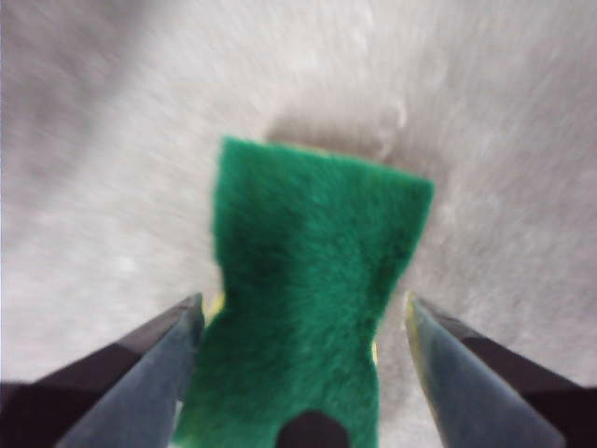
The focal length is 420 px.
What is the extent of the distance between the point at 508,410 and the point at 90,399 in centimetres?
7.6

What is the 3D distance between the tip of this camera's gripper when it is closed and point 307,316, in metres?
0.006

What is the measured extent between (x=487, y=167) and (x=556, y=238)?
1.39 inches

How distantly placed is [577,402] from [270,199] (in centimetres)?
9.2

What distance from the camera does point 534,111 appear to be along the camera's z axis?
0.510ft

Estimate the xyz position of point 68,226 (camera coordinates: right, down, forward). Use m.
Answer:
(-0.095, 0.001, 0.170)

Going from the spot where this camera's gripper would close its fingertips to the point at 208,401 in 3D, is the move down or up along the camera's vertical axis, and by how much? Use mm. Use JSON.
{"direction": "down", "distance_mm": 28}

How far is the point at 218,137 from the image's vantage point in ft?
0.54

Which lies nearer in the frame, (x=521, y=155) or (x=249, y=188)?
(x=249, y=188)

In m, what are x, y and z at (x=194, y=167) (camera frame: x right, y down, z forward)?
(-0.044, -0.022, 0.166)

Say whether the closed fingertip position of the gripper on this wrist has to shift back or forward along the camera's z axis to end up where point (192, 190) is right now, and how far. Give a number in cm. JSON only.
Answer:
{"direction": "forward", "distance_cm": 3.2}

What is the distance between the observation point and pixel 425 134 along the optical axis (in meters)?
0.16

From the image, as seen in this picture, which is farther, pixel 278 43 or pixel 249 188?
pixel 278 43

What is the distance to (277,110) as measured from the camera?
16.4 cm

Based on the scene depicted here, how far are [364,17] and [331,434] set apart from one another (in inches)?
5.73

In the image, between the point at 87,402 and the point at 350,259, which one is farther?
the point at 350,259

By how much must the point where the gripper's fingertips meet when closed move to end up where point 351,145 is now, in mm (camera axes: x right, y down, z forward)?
(17, -56, 27)

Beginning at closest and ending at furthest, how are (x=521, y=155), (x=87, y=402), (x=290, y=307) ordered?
1. (x=87, y=402)
2. (x=290, y=307)
3. (x=521, y=155)

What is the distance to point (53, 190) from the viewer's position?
0.17m

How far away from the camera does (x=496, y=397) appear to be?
0.08 m

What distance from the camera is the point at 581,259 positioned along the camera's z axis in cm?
15.1

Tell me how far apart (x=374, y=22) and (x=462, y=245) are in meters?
0.09

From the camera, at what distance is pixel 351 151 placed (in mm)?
160

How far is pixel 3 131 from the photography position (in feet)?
0.57

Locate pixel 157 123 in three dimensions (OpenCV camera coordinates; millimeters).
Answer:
(-59, -40, 168)

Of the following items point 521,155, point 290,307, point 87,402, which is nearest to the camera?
point 87,402

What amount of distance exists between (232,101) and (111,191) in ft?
0.20
